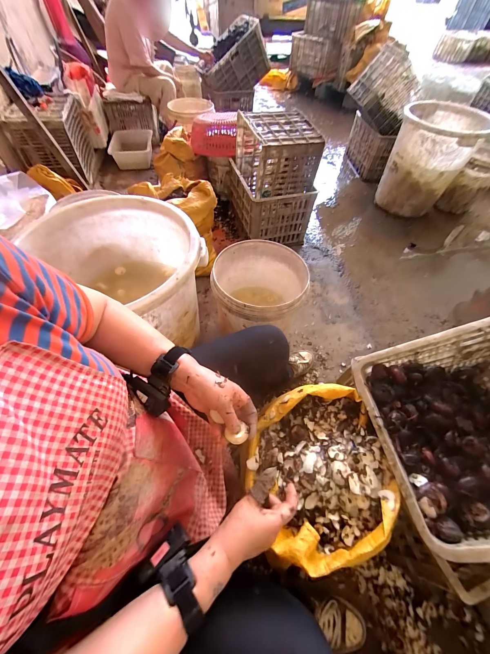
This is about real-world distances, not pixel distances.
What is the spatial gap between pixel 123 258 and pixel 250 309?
519 millimetres

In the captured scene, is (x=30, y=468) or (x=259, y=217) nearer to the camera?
(x=30, y=468)

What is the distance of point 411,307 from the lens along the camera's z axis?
4.209ft

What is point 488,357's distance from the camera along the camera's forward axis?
0.632 meters

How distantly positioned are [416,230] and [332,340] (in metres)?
1.203

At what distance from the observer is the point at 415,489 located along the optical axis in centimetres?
45.3

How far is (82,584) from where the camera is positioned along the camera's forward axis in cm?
26.0

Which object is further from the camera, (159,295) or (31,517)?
(159,295)

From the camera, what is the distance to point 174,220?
723mm

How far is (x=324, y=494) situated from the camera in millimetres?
461

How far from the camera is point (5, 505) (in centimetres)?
16.3

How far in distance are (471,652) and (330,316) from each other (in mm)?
1009

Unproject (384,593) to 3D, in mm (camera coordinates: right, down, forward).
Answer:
(356, 681, 631)

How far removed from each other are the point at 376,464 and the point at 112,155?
2.296m

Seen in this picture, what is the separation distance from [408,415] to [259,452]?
32.1 centimetres

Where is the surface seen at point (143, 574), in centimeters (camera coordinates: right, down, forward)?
(-13.0, 31.7, 31.7)

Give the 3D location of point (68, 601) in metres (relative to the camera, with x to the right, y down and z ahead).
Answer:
(-0.183, 0.284, 0.255)

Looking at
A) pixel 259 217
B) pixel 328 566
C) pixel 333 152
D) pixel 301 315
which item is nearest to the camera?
pixel 328 566

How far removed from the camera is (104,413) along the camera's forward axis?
259 mm

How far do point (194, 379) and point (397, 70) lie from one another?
7.078 feet

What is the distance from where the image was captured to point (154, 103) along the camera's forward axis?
6.669ft

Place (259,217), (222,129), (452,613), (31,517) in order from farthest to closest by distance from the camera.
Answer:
1. (222,129)
2. (259,217)
3. (452,613)
4. (31,517)

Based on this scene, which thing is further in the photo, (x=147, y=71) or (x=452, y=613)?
(x=147, y=71)
